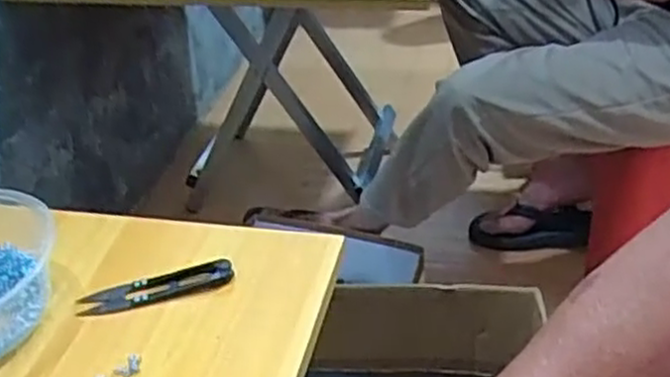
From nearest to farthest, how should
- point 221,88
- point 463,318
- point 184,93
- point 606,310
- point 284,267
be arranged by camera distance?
point 606,310, point 284,267, point 463,318, point 184,93, point 221,88

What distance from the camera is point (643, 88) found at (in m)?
0.902

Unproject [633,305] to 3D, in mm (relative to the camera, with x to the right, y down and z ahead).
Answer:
(128, 50, 324)

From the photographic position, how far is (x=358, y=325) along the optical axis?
0.873m

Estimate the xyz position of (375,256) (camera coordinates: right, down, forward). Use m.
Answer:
(0.061, 0.103, 1.144)

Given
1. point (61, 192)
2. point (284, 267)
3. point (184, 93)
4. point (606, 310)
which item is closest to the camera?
point (606, 310)

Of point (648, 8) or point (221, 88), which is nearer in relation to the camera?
point (648, 8)

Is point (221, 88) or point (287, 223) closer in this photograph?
point (287, 223)

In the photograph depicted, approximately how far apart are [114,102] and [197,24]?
0.886 feet

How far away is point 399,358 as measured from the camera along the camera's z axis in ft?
2.950

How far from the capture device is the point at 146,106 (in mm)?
1373

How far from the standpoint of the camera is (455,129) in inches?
36.20

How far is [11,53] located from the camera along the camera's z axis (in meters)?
1.020

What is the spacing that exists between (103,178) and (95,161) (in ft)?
0.103

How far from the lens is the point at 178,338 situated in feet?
1.529

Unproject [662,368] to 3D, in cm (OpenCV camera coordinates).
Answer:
(13.6, 7.5, 31.6)

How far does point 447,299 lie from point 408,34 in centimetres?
106.0

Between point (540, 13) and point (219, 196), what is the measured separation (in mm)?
621

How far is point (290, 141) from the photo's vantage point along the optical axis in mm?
1389

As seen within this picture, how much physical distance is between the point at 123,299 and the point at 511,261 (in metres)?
0.850

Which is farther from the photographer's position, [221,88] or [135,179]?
[221,88]

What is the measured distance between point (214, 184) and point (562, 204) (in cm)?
59.4

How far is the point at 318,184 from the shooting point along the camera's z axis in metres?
1.372
